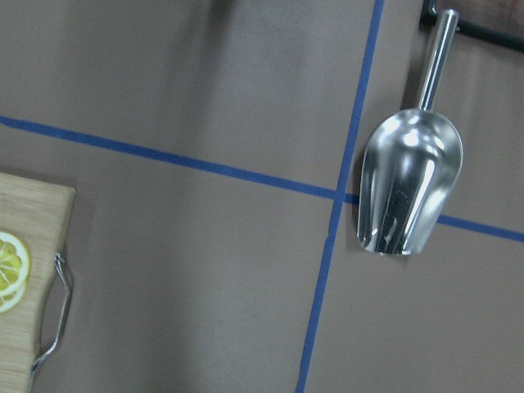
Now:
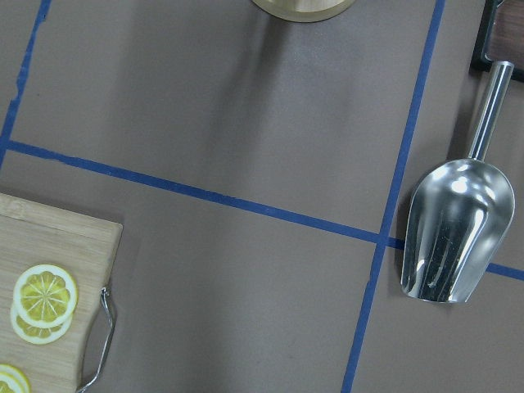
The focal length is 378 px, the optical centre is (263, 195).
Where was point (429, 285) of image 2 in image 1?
[385, 238]
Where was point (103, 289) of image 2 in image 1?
[57, 255]
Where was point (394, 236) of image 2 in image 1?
[350, 191]
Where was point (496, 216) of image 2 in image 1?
[446, 167]
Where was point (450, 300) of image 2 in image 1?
[404, 252]
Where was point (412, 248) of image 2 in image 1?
[367, 203]
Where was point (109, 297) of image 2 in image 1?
[64, 264]
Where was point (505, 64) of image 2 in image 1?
[450, 13]
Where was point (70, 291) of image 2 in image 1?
[21, 257]
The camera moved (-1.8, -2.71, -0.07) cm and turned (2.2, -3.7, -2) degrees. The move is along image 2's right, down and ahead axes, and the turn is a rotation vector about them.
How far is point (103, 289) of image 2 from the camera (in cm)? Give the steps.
In image 1: (57, 255)
Lens distortion: small
With the camera's turn undone = (57, 255) rotated by (-2.2, 3.7, 2) degrees = (84, 261)
Disparity in y = 261 - 289 = -28 px
Pixels from centre = 261 - 195 = 66 px
Depth = (focal length · move down - pixels from centre · move ahead) / disparity = (378 · (-2.71) - 66 · (-0.07)) / (-28) = (-1024.38 - (-4.62)) / (-28) = -1019.76 / (-28) = 36.4 cm
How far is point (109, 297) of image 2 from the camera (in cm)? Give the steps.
In image 1: (64, 264)
Lens distortion: small
With the camera's turn undone = (64, 264) rotated by (-2.2, 3.7, 2) degrees = (90, 270)
Disparity in y = 270 - 297 = -27 px
Pixels from centre = 270 - 195 = 75 px
Depth = (focal length · move down - pixels from centre · move ahead) / disparity = (378 · (-2.71) - 75 · (-0.07)) / (-27) = (-1024.38 - (-5.25)) / (-27) = -1019.13 / (-27) = 37.7 cm
